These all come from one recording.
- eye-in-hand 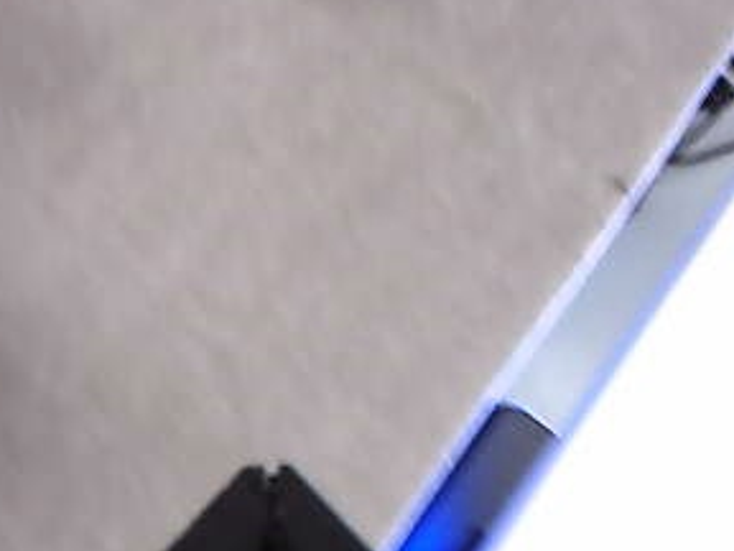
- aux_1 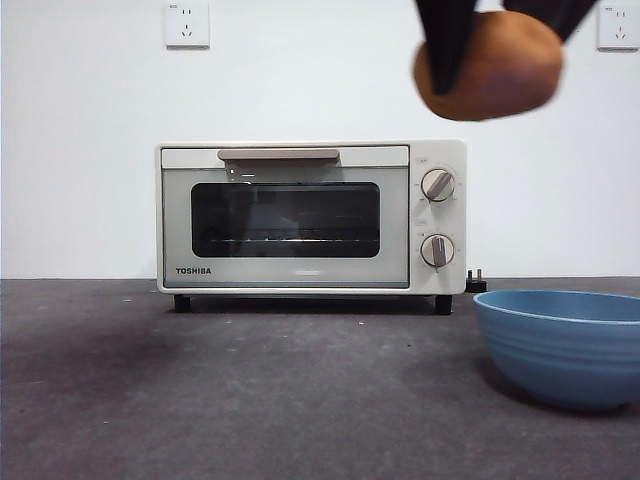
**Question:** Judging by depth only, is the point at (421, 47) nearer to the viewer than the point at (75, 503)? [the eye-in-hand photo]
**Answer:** No

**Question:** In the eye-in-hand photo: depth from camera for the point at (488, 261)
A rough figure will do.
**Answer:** 42 cm

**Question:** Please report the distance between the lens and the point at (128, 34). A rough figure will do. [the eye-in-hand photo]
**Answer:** 41 cm

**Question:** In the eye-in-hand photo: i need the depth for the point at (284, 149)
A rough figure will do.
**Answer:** 42 cm

